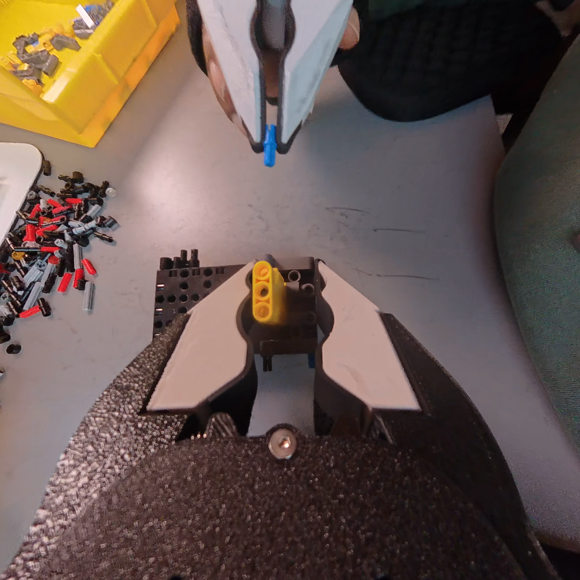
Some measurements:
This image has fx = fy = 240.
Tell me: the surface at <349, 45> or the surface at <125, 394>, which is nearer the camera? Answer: The surface at <125, 394>
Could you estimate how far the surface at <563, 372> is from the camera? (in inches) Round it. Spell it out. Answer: Five inches
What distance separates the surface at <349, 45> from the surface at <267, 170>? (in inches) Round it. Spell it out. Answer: Four inches
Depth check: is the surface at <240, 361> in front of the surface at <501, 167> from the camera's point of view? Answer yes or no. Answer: Yes
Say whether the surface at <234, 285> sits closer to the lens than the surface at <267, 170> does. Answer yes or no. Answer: Yes
